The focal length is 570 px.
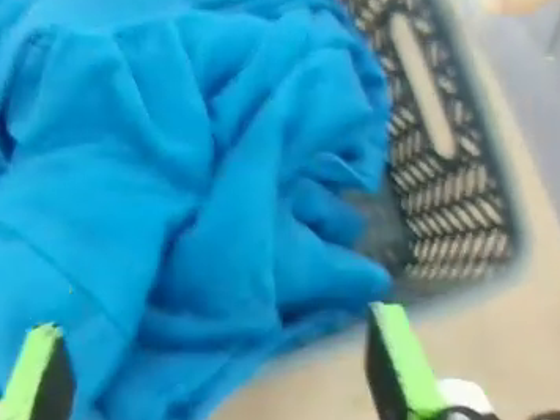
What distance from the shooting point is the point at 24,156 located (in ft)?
0.681

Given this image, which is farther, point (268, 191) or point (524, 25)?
point (524, 25)

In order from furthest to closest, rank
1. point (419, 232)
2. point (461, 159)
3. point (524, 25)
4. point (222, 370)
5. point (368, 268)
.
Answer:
1. point (524, 25)
2. point (419, 232)
3. point (461, 159)
4. point (368, 268)
5. point (222, 370)

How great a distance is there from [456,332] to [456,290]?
12.9 cm

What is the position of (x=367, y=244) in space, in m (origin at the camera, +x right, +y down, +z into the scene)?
(0.056, 0.022, 0.364)

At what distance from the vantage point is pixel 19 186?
20.2 centimetres

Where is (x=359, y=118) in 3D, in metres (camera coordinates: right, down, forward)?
(0.034, -0.039, 0.241)

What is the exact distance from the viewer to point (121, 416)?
0.624 feet

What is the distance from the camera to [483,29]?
1392 millimetres

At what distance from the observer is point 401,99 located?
32.8 cm

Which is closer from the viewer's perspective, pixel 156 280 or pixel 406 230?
pixel 156 280

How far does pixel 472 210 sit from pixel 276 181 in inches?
5.17

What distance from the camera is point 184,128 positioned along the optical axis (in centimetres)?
20.9

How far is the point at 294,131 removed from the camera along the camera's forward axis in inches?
8.58

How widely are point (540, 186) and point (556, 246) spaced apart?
4.5cm

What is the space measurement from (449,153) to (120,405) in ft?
0.690

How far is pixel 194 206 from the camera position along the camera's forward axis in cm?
20.9
